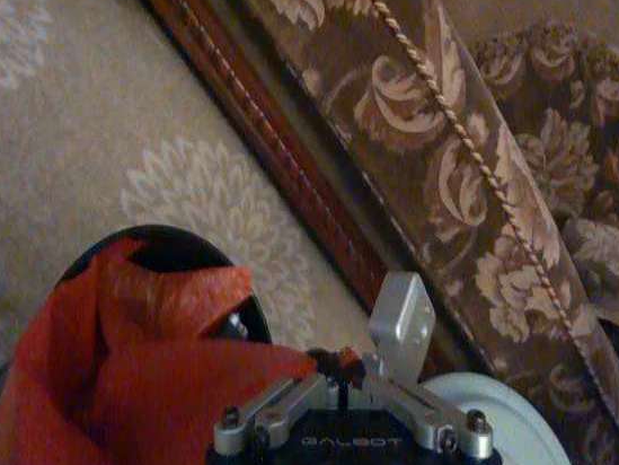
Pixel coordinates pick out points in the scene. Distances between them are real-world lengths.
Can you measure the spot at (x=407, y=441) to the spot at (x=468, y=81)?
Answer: 23.3 inches
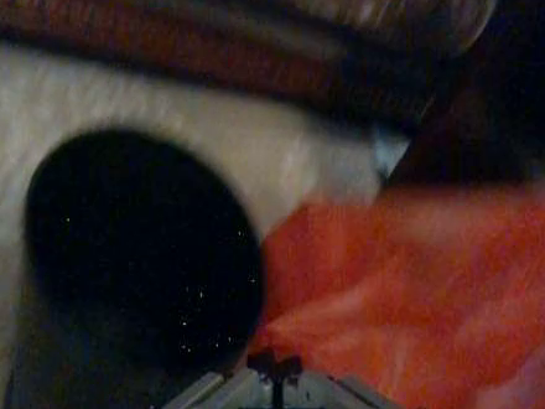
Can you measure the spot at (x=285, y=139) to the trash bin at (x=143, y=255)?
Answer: 23.7 inches
